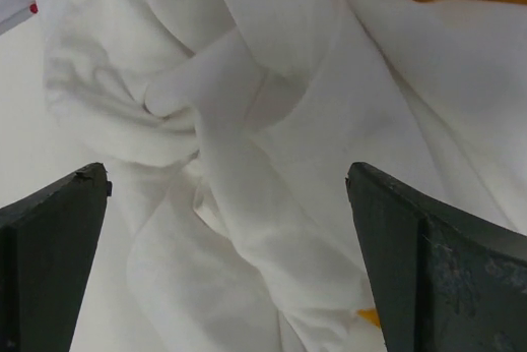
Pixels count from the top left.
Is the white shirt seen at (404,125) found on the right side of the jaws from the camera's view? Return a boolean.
true
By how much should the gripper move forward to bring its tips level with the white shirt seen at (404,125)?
2.5 cm
